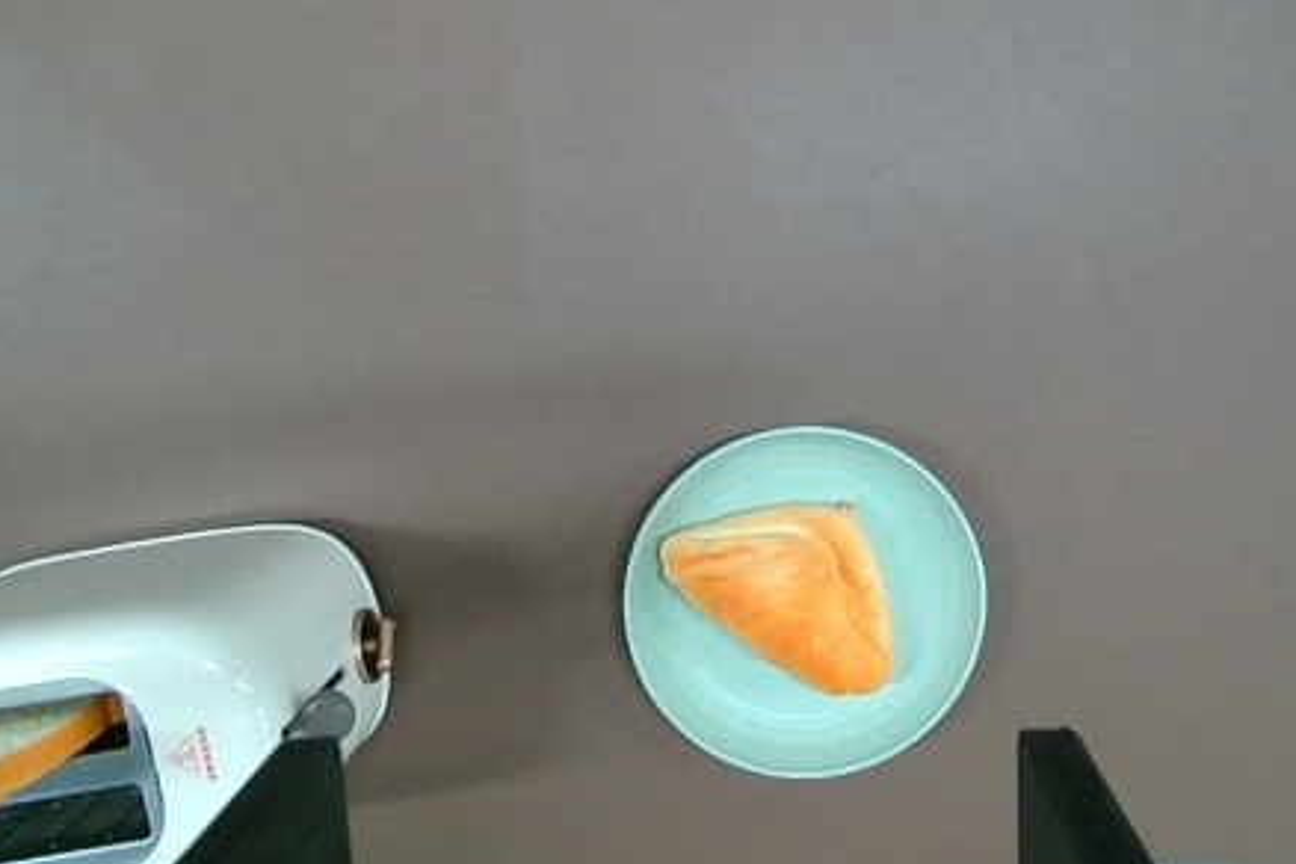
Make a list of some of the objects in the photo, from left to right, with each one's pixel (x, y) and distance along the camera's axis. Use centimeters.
light green plate: [735, 708], 64.4 cm
bread slice: [803, 587], 60.3 cm

